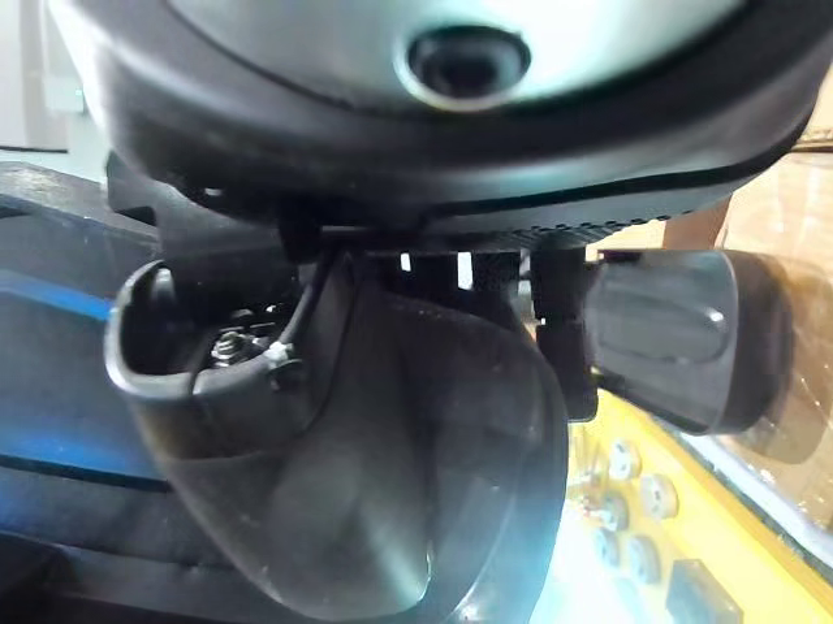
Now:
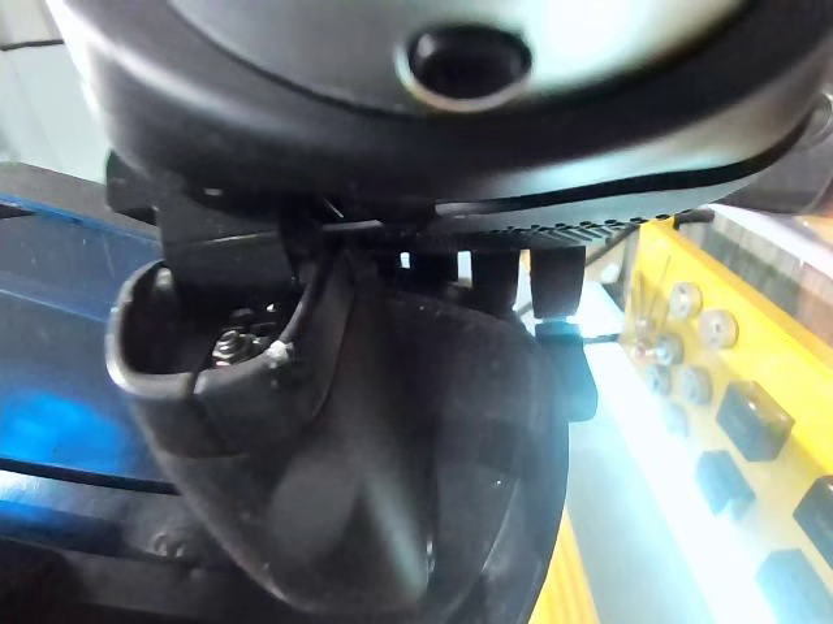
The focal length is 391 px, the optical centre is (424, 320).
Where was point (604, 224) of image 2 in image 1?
on the gripper
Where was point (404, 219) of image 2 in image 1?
on the gripper
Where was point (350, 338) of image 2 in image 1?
on the gripper
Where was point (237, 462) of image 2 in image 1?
on the gripper
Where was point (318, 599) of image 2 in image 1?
on the gripper
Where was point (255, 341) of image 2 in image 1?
on the gripper
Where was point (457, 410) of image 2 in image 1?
moved
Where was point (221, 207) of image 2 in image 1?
on the gripper
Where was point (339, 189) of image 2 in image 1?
on the gripper
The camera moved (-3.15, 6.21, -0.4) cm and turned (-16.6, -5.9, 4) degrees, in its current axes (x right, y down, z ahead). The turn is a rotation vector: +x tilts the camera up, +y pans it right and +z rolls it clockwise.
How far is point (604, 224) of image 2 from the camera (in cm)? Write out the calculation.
Match in image 1: it moves with the camera, so can't triangulate
Depth ≈ 7.2 cm
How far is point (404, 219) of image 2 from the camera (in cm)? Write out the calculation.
Match in image 1: it moves with the camera, so can't triangulate
Depth ≈ 6.8 cm
